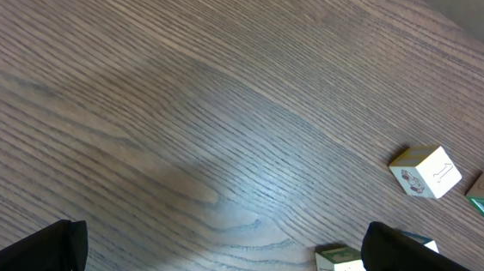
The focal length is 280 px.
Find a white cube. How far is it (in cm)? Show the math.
Position in the image: (424, 169)
Edge pixels: (409, 148), (442, 195)
Apparent size = √((442 - 409)² + (195 - 148)²) = 57 px
True size ≈ 4.4 cm
Distance = focal length · true size / apparent size = 280 · 4.4 / 57 = 21.6 cm
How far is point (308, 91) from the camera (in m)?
0.238
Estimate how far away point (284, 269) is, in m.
0.221
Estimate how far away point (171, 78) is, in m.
0.223
